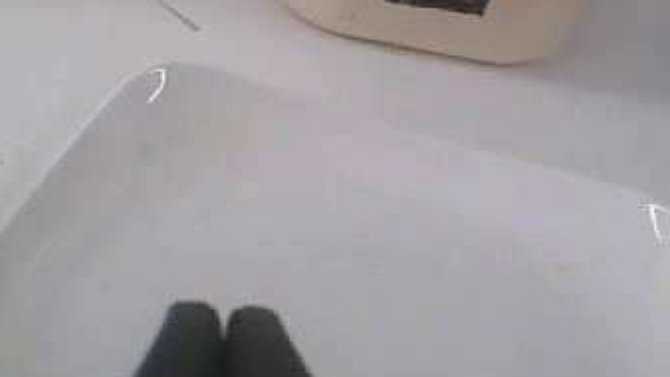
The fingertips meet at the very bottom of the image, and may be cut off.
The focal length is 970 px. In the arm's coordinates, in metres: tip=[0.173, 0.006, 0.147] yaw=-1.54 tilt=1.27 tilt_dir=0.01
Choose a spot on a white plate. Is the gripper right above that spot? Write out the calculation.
White plate: pixel (385, 272)
Going straight down, the gripper lands: below the picture
Offset right in the picture ≈ 0.078 m
Offset up in the picture ≈ 0.180 m
Picture right, in the arm's axes = (cos(yaw), sin(yaw)) = (cos(-1.54), sin(-1.54)) = (0.031, -1.000)
Picture up, in the arm's axes = (-sin(yaw), cos(yaw)) = (1.000, 0.031)
Move = offset right × picture right + offset up × picture up = 0.078 × (0.031, -1.000) + 0.180 × (1.000, 0.031) = (0.182, -0.072) m
New position = tip + move = (0.173, 0.006) + (0.182, -0.072) = (0.355, -0.066) m
Distance to move = √(0.182² + (-0.072)²) = 0.196 m
Lined up (within 0.02 m)? 0.196 ≥ 0.02, so no
